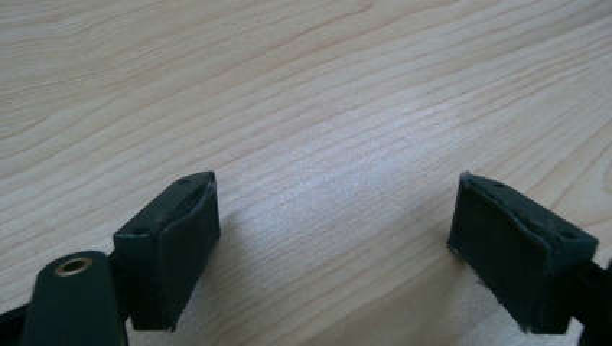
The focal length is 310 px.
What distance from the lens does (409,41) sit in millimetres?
152

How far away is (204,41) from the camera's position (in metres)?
0.149

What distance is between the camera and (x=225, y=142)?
123 millimetres

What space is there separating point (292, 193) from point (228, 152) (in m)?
0.030

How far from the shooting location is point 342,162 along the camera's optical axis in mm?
121

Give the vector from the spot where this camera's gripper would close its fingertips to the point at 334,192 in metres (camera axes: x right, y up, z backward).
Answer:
(0.001, 0.000, -0.002)

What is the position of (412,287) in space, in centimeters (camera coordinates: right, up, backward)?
(3.4, -3.7, -10.1)

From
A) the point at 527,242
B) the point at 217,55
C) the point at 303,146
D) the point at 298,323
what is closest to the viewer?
the point at 527,242

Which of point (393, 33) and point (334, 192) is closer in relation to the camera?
point (334, 192)

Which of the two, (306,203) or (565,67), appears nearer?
(306,203)

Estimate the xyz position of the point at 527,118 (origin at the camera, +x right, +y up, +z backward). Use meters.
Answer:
(0.094, 0.023, -0.132)

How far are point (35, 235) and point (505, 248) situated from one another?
142 millimetres

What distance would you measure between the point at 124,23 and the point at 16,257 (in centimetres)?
11.4

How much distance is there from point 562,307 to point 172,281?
80mm

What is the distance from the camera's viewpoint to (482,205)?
79 mm

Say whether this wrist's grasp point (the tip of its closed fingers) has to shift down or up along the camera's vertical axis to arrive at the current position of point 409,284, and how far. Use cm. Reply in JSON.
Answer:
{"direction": "down", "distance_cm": 2.9}

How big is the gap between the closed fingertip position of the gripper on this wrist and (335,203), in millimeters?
4

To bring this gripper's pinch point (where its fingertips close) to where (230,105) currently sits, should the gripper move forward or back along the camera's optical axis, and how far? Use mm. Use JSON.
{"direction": "forward", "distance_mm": 18}

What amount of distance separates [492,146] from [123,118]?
0.150 m

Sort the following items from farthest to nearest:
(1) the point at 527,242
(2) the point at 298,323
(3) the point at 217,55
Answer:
(3) the point at 217,55
(2) the point at 298,323
(1) the point at 527,242

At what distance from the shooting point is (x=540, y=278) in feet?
0.207

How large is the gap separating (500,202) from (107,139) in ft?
0.444

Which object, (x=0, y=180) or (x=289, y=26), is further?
(x=289, y=26)

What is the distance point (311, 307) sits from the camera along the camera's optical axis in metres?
0.098

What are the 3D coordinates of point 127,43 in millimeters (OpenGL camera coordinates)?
(-84, 61, -147)

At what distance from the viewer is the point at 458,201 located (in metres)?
0.089

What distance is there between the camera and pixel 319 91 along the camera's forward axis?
0.136 meters
